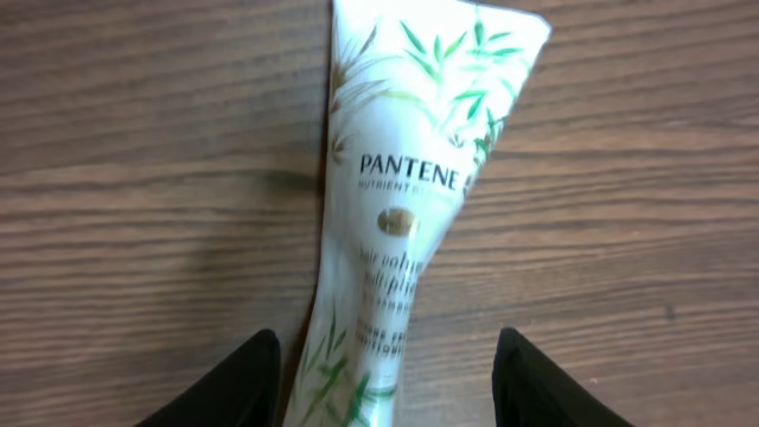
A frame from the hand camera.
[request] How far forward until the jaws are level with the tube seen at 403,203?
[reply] 3.5 cm
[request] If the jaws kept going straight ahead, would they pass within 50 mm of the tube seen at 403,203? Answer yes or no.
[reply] Yes
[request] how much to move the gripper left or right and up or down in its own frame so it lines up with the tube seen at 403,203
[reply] Right: 0.8 cm; up: 2.4 cm
